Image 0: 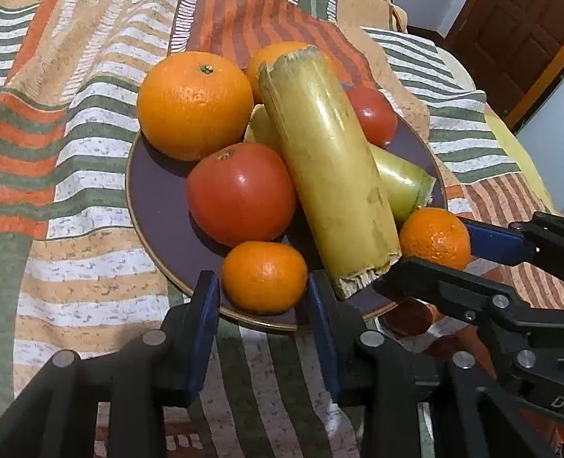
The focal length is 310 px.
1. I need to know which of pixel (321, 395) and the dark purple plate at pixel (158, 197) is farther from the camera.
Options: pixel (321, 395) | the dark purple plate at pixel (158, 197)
the dark purple plate at pixel (158, 197)
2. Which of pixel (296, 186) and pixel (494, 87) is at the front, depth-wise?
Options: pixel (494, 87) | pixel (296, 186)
pixel (296, 186)
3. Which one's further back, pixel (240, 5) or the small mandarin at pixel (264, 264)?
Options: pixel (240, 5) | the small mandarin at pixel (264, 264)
pixel (240, 5)
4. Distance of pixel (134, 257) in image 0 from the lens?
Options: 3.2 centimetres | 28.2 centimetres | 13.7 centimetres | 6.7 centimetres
13.7 centimetres
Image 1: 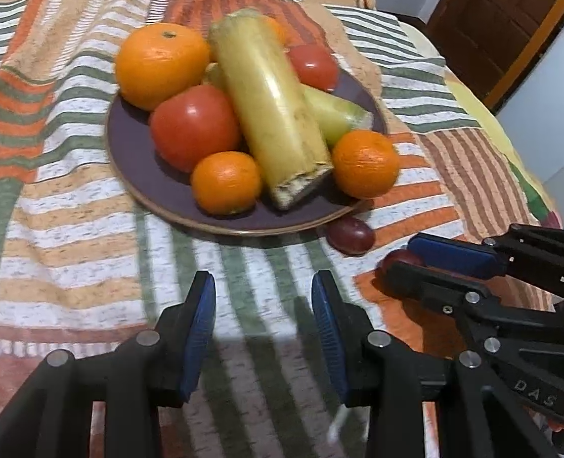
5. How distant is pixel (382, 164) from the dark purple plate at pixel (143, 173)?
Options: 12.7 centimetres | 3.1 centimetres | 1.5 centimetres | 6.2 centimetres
12.7 centimetres
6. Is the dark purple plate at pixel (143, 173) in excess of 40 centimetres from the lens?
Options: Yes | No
No
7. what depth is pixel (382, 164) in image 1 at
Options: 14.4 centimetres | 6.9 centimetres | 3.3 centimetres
14.4 centimetres
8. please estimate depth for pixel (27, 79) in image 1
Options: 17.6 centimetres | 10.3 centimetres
17.6 centimetres
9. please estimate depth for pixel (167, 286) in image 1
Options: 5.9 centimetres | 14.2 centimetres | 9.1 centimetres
14.2 centimetres
